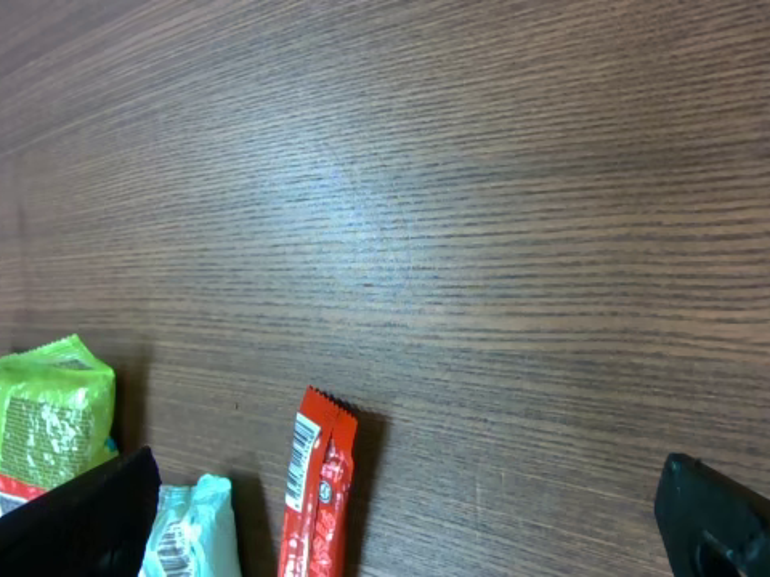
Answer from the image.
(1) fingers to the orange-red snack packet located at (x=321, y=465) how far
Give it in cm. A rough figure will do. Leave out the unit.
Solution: 9
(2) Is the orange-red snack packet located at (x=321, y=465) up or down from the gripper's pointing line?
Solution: down
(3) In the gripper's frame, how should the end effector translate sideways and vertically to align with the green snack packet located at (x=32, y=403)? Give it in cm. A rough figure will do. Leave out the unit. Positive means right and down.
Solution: [-18, 8]
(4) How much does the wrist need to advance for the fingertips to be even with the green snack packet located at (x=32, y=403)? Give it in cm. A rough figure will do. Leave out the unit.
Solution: 13
